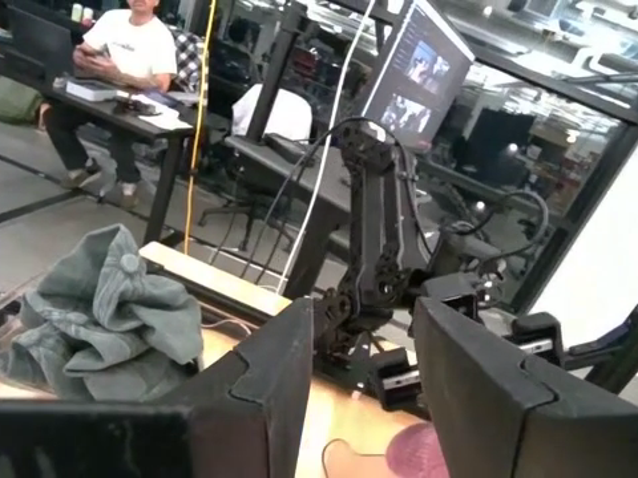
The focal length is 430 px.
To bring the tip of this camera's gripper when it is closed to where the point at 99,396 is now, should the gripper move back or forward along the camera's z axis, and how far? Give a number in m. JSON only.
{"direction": "forward", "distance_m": 0.228}

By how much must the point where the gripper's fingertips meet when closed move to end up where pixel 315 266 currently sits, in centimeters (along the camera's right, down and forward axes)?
(-1.8, 5.1, 100.9)

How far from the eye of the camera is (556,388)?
63mm

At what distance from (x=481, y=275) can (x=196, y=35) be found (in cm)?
312.8

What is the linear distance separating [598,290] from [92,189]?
3.686m

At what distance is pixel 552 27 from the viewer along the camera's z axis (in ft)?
10.233

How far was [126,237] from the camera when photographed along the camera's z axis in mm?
376

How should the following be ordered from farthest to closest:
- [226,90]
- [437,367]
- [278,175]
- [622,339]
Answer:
1. [226,90]
2. [278,175]
3. [622,339]
4. [437,367]

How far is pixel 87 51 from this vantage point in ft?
8.036

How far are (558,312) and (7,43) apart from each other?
12.833ft

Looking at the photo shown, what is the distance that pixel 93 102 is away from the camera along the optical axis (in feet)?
6.191

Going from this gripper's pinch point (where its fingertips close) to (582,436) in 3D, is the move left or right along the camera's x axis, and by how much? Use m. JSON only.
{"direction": "right", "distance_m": 0.020}

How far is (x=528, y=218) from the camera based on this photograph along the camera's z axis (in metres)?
3.463

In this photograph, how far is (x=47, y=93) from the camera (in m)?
1.883

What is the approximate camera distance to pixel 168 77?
2.597 metres

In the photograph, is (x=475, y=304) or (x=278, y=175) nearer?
(x=475, y=304)

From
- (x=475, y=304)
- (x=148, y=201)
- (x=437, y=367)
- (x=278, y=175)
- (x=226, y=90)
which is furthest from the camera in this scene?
(x=226, y=90)

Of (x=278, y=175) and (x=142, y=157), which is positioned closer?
(x=278, y=175)

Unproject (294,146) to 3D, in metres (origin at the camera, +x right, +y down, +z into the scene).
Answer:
(-0.075, -0.279, 1.305)

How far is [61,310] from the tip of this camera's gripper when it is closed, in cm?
35.7

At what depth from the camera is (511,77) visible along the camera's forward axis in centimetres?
328.4

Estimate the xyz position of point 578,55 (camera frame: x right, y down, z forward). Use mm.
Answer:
(1866, -1323, 3097)

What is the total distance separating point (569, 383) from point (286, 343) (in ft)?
0.152

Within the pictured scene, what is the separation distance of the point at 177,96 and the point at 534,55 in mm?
2577

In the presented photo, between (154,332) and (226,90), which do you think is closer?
(154,332)

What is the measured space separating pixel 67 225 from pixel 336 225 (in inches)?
82.03

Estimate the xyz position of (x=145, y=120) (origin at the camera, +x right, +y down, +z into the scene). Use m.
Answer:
(-0.798, -0.546, 1.963)
